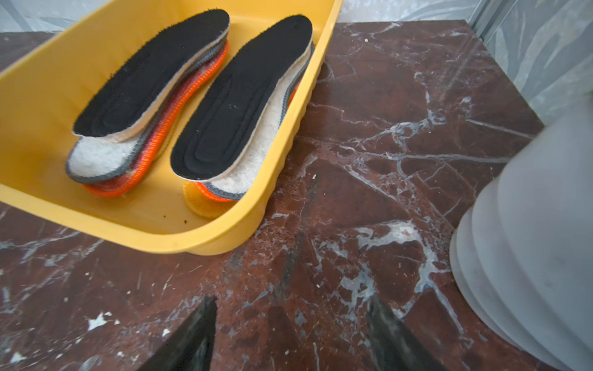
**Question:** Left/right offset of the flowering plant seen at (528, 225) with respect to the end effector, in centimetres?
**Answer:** right by 10.0 centimetres

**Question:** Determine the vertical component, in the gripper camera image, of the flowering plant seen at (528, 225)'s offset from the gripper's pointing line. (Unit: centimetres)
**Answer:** up by 3.5 centimetres

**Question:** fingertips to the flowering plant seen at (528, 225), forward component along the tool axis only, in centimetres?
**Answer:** 1.0 centimetres

